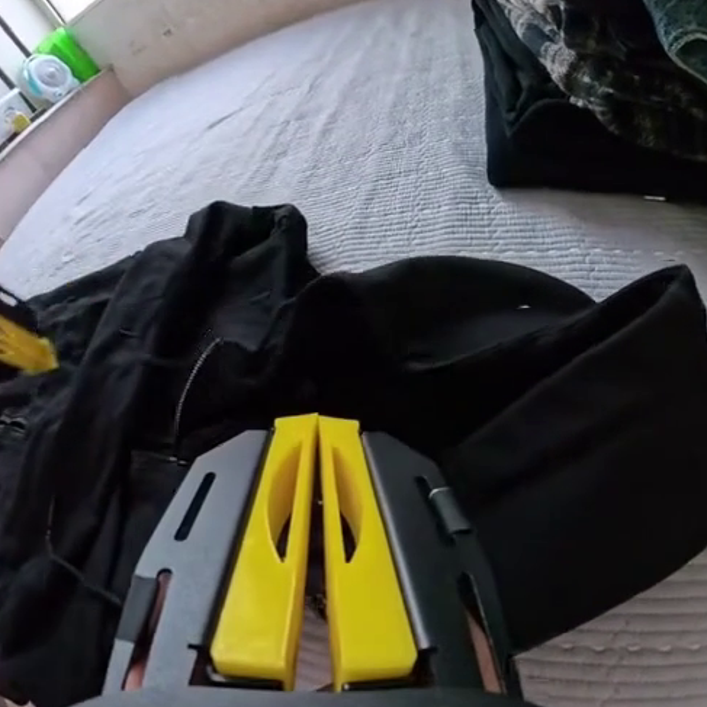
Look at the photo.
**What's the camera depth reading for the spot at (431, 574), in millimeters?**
67mm

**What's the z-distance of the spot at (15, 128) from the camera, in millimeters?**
1347mm

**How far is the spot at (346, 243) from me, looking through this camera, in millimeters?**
397mm

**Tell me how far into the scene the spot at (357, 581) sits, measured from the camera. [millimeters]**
66mm

